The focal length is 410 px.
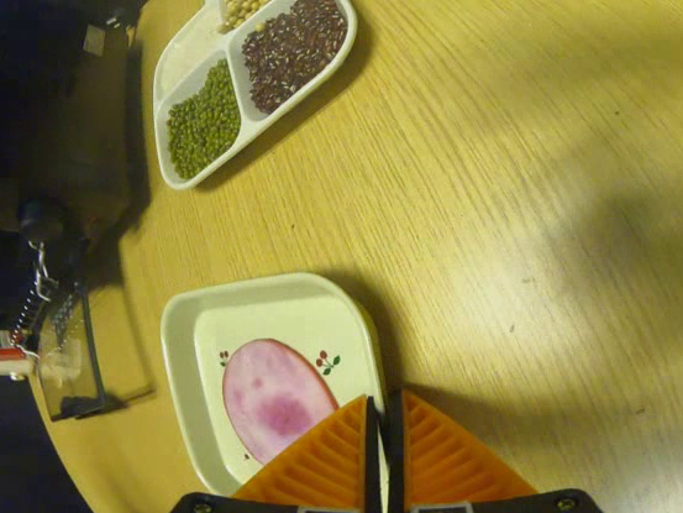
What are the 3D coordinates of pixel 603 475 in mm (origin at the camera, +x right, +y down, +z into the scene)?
(93, 95, 101)

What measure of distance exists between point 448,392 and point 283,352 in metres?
0.08

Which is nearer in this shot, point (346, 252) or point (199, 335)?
point (346, 252)

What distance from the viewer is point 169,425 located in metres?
0.26

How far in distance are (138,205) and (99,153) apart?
5.9 centimetres

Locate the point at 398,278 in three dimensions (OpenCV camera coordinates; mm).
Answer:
(22, 10, 152)

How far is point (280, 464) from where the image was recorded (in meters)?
0.10

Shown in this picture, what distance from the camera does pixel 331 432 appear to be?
0.12 m

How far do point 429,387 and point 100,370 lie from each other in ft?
1.19

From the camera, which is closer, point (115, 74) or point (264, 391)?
point (264, 391)

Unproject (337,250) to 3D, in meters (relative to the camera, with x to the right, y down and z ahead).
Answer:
(-0.002, -0.003, 0.169)

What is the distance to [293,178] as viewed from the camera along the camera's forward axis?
18.5 cm

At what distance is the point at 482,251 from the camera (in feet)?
0.44

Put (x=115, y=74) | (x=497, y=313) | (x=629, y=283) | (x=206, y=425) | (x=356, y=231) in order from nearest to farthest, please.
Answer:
1. (x=629, y=283)
2. (x=497, y=313)
3. (x=356, y=231)
4. (x=206, y=425)
5. (x=115, y=74)

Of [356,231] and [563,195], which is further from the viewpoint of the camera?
[356,231]

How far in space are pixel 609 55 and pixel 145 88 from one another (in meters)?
0.35

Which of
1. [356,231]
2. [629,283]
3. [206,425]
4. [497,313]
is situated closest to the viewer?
[629,283]

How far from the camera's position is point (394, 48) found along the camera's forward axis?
0.16m

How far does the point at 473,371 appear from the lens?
13.4 cm

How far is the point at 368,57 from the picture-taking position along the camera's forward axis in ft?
0.54

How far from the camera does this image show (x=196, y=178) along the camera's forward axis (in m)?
0.20

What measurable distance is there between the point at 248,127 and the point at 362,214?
3.00 inches

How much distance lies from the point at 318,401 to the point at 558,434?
0.335 ft
